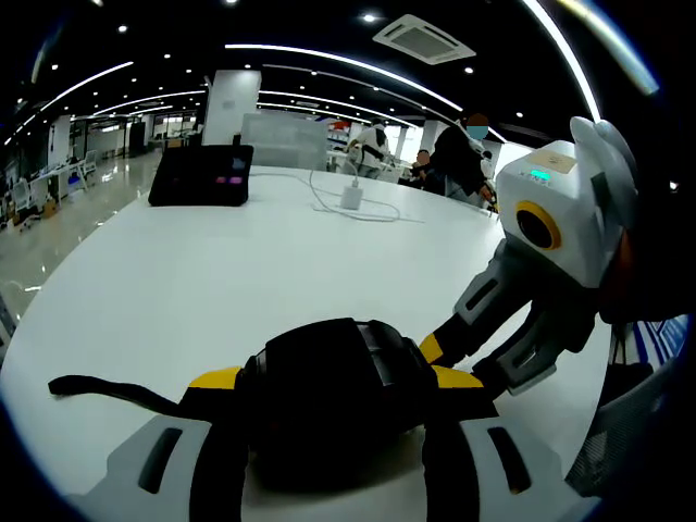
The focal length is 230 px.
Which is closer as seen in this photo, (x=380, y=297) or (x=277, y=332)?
(x=277, y=332)

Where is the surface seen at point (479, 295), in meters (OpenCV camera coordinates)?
(0.090, 0.020, 0.131)

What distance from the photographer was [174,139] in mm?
3535

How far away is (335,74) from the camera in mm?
3440

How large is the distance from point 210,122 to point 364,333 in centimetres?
490.0

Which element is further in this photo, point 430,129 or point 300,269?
point 430,129

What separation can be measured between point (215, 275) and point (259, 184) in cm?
48.1

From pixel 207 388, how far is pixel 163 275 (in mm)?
196

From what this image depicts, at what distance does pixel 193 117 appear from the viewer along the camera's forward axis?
3.533 m

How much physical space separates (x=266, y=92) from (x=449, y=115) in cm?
462.1

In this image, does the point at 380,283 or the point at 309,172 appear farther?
the point at 309,172

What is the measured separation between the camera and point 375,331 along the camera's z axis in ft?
0.288

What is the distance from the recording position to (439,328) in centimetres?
14.1

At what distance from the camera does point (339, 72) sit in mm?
3403

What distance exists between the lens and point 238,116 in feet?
11.387

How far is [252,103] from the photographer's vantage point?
3474mm

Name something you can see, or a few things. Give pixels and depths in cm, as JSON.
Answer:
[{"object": "tape measure", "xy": [332, 397], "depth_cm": 6.5}]

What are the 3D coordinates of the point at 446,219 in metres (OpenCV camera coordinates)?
(0.365, -0.157, 0.734)
